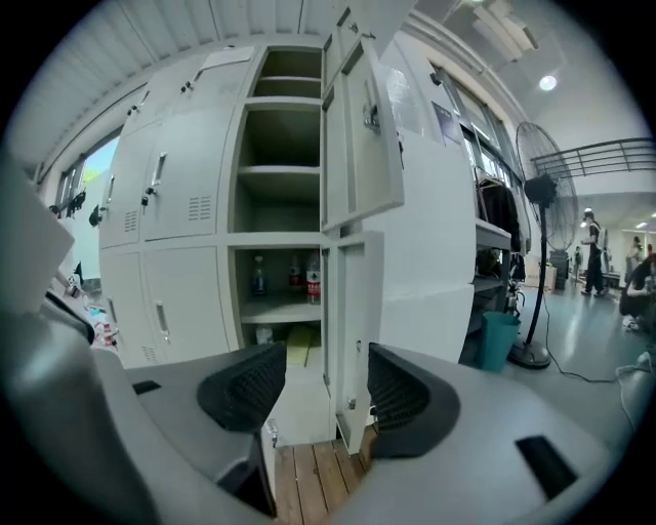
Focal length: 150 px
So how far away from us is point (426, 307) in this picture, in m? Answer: 0.405 m
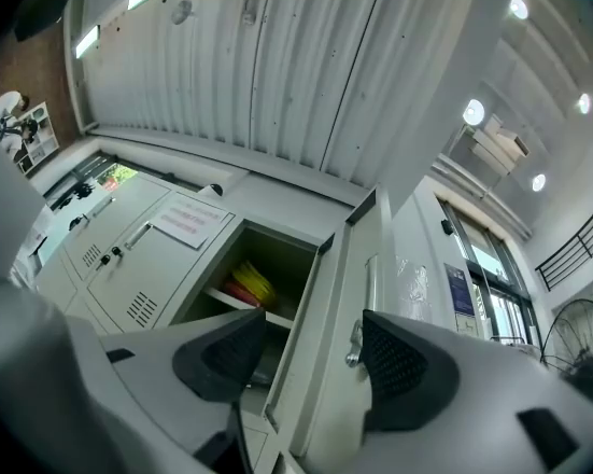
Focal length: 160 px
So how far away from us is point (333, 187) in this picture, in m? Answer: 1.310 m
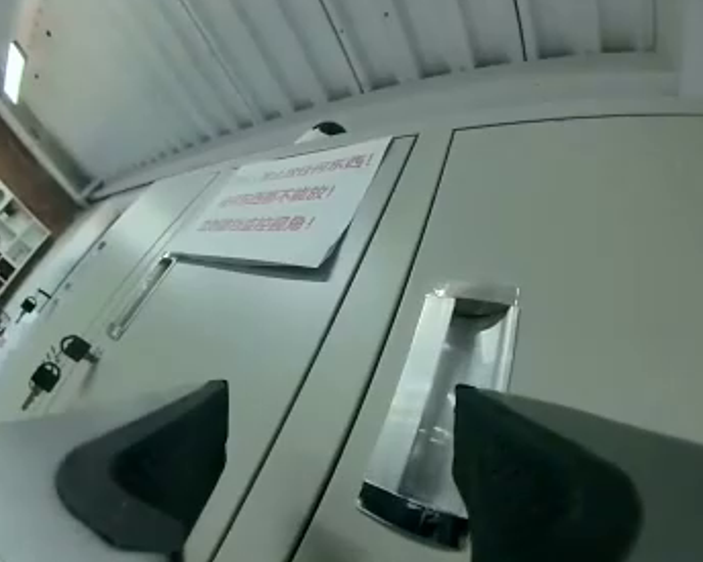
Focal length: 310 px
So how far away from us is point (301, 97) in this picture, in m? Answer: 1.421 m
